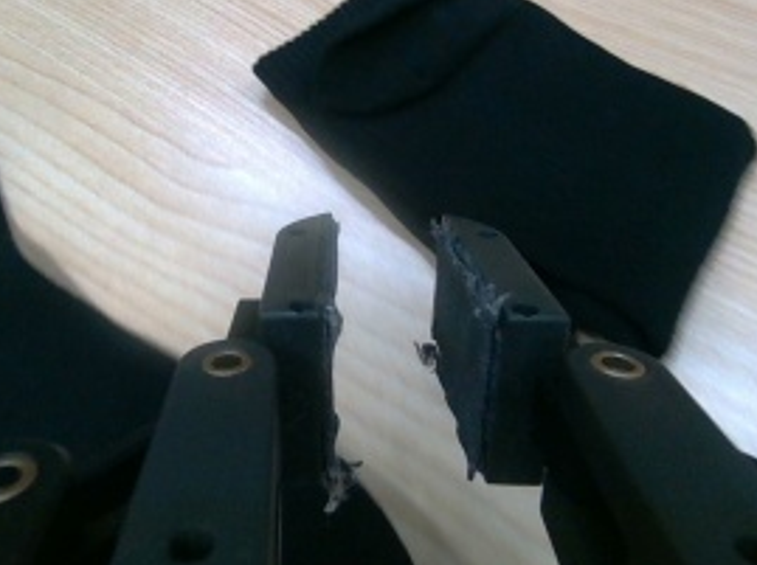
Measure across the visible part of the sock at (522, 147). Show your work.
Actual size ≈ 12.8 cm
Edges: (309, 31), (707, 248)
Size in the image = √((707 − 309)² + (248 − 31)²) = 453 px
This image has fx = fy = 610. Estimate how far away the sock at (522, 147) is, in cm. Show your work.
Depth = focal length × actual size ÷ size in the image = 610 × 12.8 ÷ 453 = 17.2 cm
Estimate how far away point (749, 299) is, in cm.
15.8
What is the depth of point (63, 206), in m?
0.19
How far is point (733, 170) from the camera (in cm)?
16.5
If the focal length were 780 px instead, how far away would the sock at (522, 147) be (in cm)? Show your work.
Depth = focal length × actual size ÷ size in the image = 780 × 12.8 ÷ 453 = 22.0 cm
